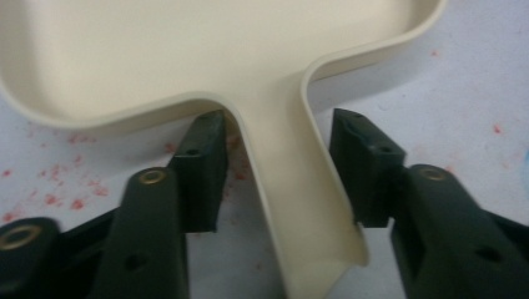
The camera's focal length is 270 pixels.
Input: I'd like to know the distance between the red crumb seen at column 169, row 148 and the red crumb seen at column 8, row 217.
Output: About 2.5 in
